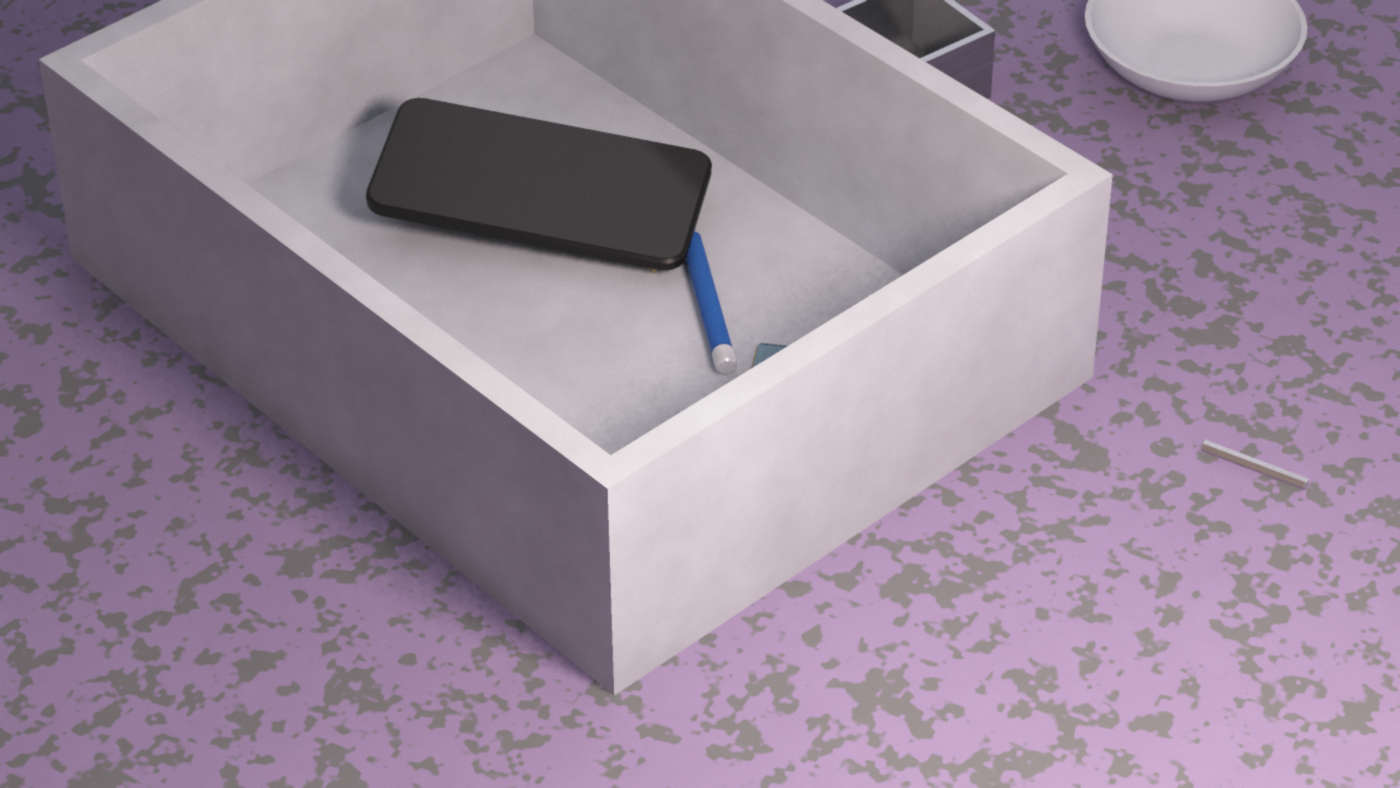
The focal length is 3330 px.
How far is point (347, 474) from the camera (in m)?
1.510
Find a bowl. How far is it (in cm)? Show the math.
Position in the image: (1197, 43)
Edges: (1098, 51), (1300, 51)
Size in pixels = 1300 − 1098 = 202 px
Physical size ≈ 10.6 cm
Depth = focal length × physical size / size in pixels = 3330 × 10.6 / 202 = 174.7 cm
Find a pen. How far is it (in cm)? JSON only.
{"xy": [710, 307], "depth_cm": 158.3}
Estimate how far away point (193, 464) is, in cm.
152.2
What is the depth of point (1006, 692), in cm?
141.3
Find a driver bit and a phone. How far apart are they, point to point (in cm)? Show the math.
Driver bit: at (1254, 464), depth ≈ 151.2 cm
Phone: at (540, 183), depth ≈ 163.1 cm
Gap across the image ≈ 35.6 cm
Depth gap = 163.1 − 151.2 = 11.9 cm
Straight-line distance = √(gap across the image² + depth gap²) = √(35.6² + 11.9²) = 37.5 cm
